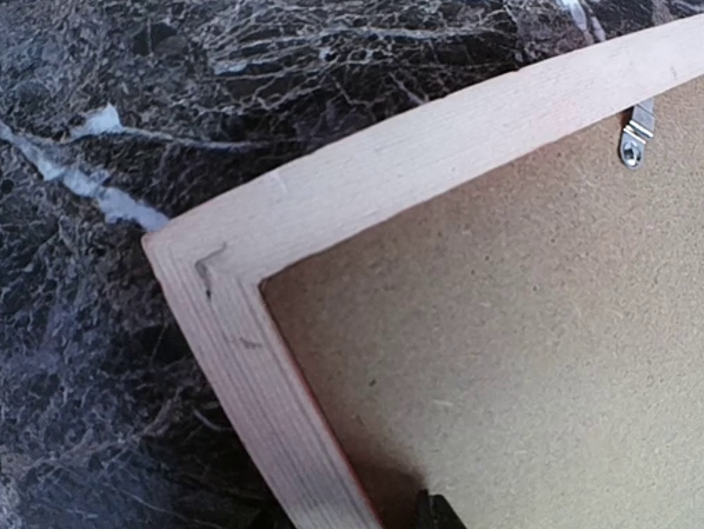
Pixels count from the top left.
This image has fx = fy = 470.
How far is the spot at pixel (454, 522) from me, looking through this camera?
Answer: 0.077 metres
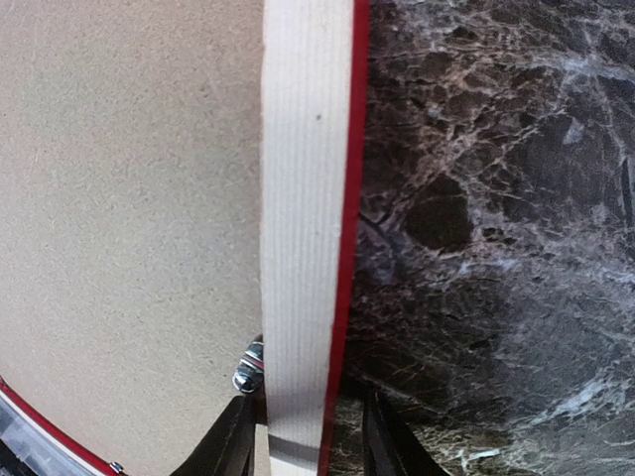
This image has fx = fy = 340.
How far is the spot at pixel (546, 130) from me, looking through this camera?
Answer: 0.058 metres
